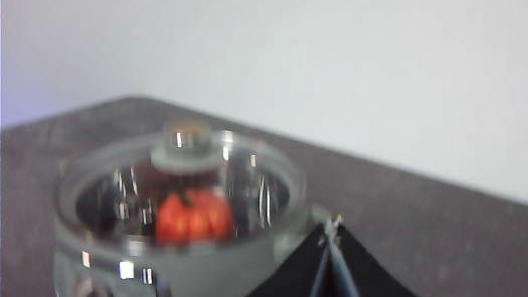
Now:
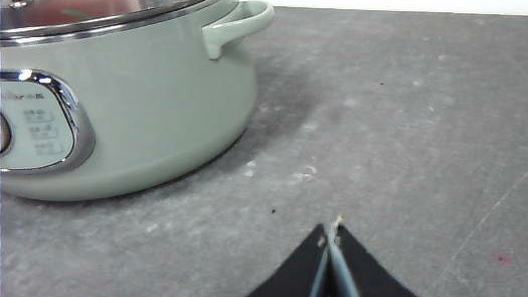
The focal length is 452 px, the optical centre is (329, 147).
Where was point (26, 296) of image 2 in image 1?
out of view
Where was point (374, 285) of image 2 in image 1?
on the gripper
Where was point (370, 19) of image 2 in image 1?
[411, 182]
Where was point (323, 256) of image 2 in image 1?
on the gripper
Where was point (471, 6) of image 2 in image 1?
[504, 187]
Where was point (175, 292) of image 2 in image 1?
out of view
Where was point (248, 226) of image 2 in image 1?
out of view
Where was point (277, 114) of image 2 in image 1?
hidden
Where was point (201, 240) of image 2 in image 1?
out of view
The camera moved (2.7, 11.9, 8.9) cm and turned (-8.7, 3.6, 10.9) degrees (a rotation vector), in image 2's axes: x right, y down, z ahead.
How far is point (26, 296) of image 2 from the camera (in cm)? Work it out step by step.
In image 1: out of view, so can't triangulate
Estimated depth ≈ 28.1 cm
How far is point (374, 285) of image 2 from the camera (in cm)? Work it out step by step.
In image 1: it moves with the camera, so can't triangulate
Estimated depth ≈ 9.2 cm
